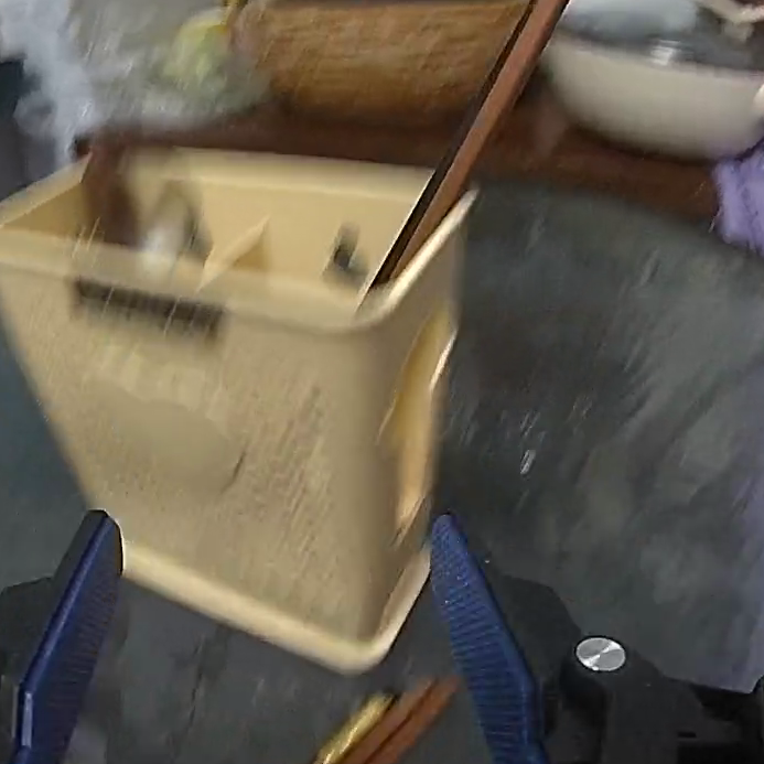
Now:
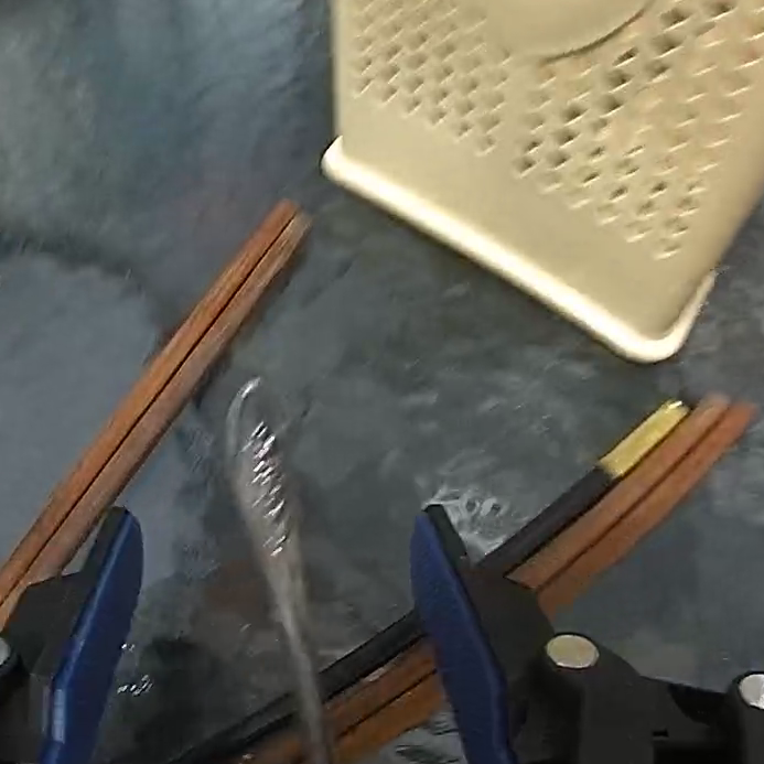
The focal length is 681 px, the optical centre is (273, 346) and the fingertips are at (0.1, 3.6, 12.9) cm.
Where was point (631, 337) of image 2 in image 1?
[341, 653]
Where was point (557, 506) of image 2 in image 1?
out of view
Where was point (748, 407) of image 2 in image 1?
[450, 682]
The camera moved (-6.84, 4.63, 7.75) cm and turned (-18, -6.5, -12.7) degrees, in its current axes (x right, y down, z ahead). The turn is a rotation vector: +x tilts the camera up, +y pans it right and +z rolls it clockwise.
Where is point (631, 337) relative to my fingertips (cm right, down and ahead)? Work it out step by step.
Same point in image 1: (341, 653)
Lens distortion: too large to triangulate
Depth ≈ 17.7 cm
Right of the camera ≈ 10.3 cm
Down from the camera ≈ -0.3 cm
Offset = (right, down, depth) - fingertips = (10.3, -0.3, 17.7) - (0.1, 3.6, 12.9) = (10.2, -3.9, 4.8) cm
Between the fingers? no
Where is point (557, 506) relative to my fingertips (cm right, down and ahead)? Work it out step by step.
Same point in image 1: out of view, so can't triangulate
Depth ≈ 14.7 cm
Right of the camera ≈ 6.7 cm
Down from the camera ≈ 3.8 cm
Offset = (right, down, depth) - fingertips = (6.7, 3.8, 14.7) - (0.1, 3.6, 12.9) = (6.6, 0.2, 1.8) cm
Between the fingers? no
